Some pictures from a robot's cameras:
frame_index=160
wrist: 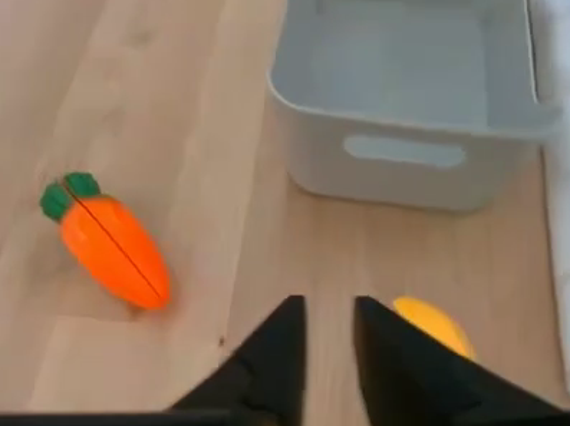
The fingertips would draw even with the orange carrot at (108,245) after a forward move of 0.124m.
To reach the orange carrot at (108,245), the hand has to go left.
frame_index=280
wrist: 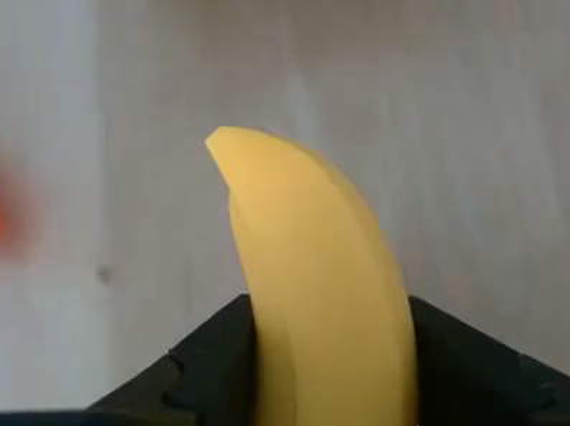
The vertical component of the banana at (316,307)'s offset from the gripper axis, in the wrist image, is 0.018m up.
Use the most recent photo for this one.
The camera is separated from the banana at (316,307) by 0.079m.
